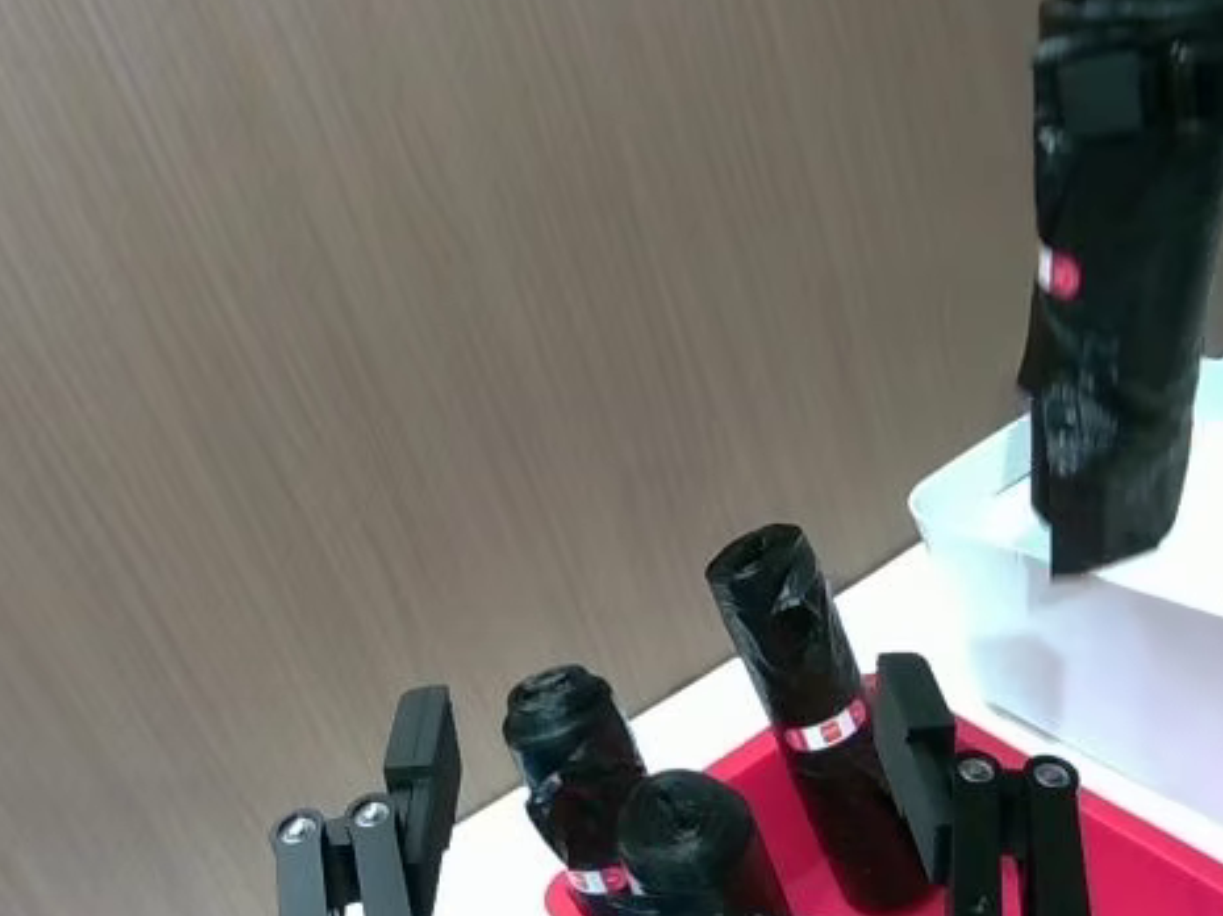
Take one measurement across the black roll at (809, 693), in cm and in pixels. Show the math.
True span ≈ 16.2 cm
Edge pixels: (748, 535), (893, 908)
Span in pixels = √((893 − 748)² + (908 − 535)²) = 400 px
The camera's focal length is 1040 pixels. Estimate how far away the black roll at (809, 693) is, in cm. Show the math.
Depth = focal length × true span / span in pixels = 1040 × 16.2 / 400 = 42.1 cm
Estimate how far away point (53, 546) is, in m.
0.469
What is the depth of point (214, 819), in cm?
51.5
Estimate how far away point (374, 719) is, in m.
0.545
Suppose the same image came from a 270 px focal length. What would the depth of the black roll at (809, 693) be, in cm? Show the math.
Depth = focal length × true span / span in pixels = 270 × 16.2 / 400 = 10.9 cm
